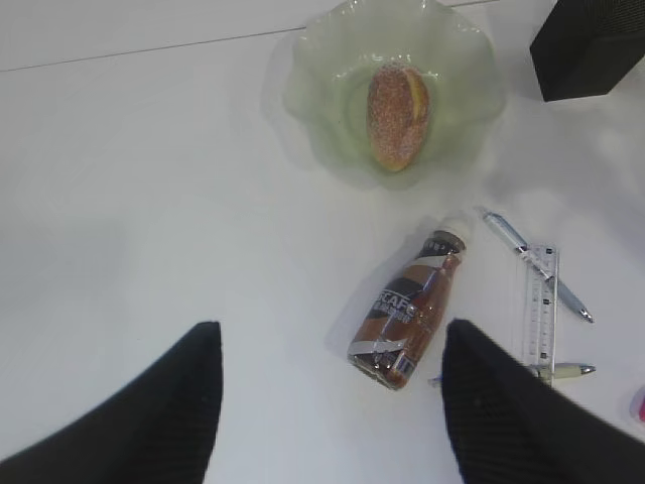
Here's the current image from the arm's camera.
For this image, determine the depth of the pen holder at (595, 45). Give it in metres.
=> ~0.453 m
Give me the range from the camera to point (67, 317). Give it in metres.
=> ~0.487 m
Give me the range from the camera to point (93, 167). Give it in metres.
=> ~0.534 m
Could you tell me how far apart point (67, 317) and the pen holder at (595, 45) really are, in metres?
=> ~0.557 m
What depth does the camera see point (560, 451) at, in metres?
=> ~0.068 m
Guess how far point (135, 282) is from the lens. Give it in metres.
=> ~0.496 m
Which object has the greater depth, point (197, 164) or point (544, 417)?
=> Point (197, 164)
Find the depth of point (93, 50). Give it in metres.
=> ~0.578 m
